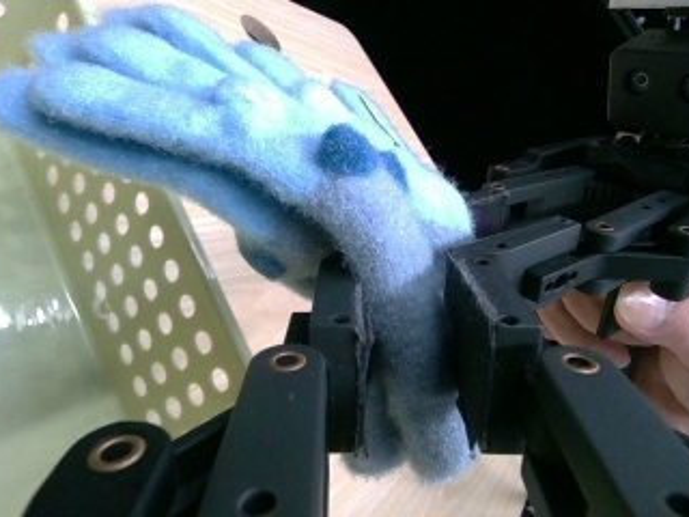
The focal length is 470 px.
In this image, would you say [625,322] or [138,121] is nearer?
[138,121]

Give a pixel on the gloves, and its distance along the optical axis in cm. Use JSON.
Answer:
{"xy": [263, 138], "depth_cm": 8.9}

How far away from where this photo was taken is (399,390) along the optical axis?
0.300 ft

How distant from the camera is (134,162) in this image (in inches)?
3.55

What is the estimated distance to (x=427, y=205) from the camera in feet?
0.35

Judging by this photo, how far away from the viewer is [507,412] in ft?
0.24

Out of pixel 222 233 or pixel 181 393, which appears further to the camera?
pixel 222 233

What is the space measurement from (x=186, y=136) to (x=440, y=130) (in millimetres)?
1114

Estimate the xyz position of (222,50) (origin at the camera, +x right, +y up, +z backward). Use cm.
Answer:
(-2.7, 4.6, -10.4)

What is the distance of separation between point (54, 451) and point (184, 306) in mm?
78

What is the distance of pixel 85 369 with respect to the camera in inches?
8.20

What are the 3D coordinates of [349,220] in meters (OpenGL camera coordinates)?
(0.001, 0.007, -0.089)

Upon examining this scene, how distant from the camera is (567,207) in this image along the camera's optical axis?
174mm

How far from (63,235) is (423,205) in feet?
0.60

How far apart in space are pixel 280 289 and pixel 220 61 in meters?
0.23

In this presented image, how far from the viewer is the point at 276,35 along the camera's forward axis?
504 millimetres

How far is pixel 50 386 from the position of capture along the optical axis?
0.643 feet

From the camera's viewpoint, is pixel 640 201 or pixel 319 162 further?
pixel 640 201
